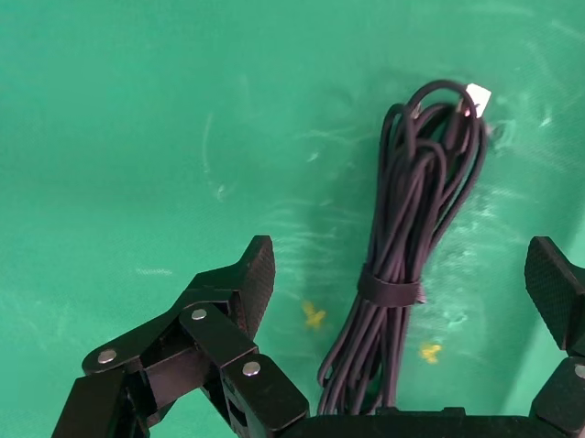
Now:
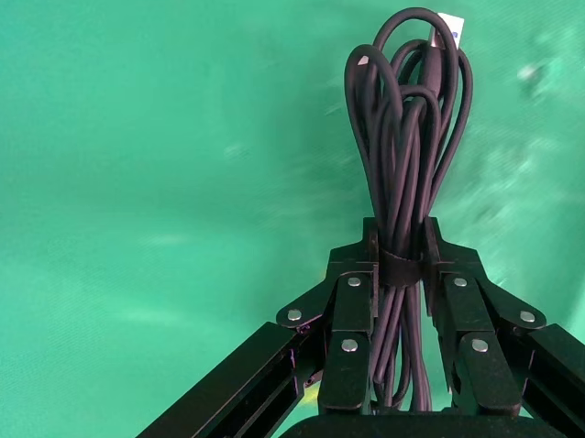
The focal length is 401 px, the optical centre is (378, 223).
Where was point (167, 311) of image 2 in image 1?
hidden
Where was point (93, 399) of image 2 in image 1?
hidden
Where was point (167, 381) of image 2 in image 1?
hidden
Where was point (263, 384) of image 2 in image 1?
on the gripper
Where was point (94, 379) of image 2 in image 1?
hidden
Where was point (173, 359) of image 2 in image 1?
hidden
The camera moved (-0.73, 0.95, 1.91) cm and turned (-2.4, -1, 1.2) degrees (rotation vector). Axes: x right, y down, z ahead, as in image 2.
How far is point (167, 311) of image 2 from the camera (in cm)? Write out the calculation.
Same point in image 1: hidden, so can't triangulate
Depth by eye ≈ 19.0 cm
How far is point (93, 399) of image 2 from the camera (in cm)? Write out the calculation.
Same point in image 1: hidden, so can't triangulate
Depth by eye ≈ 20.3 cm
